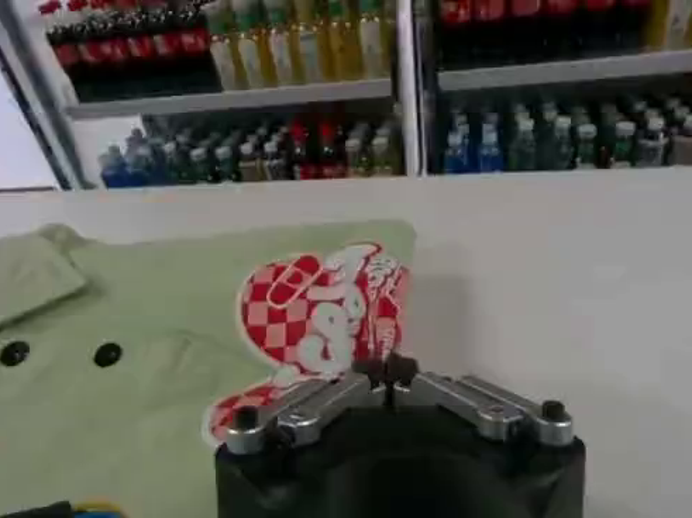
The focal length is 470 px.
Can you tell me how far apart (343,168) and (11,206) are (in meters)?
0.80

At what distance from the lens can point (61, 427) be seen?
0.804 ft

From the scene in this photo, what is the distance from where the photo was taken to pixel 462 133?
114.7 cm

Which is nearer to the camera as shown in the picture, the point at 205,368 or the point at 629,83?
the point at 205,368

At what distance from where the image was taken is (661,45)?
92.5 centimetres

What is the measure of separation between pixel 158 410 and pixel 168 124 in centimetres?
142.7

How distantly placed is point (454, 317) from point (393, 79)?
0.84m

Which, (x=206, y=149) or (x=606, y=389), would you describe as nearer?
(x=606, y=389)

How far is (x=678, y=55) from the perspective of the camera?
0.90 metres

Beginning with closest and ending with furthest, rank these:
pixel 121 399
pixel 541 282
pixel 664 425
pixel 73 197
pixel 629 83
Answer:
pixel 664 425 → pixel 121 399 → pixel 541 282 → pixel 73 197 → pixel 629 83

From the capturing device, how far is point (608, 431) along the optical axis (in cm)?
19.3

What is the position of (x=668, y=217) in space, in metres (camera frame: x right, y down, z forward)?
(0.234, -0.030, 0.322)

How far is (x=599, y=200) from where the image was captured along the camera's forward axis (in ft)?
1.17

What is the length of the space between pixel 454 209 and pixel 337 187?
119mm

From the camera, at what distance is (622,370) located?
0.717 feet

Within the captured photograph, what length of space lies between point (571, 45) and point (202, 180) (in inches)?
38.69

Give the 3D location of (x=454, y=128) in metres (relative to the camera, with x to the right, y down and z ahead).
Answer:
(0.281, -0.335, 1.196)

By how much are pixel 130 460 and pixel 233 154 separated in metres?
1.15

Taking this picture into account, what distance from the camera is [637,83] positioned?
3.777 feet

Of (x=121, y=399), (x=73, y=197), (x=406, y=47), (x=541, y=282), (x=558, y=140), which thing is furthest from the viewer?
(x=558, y=140)

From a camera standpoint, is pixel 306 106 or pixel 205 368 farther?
pixel 306 106

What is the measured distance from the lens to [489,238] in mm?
332

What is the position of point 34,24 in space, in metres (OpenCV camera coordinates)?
(-1.206, -0.908, 1.887)
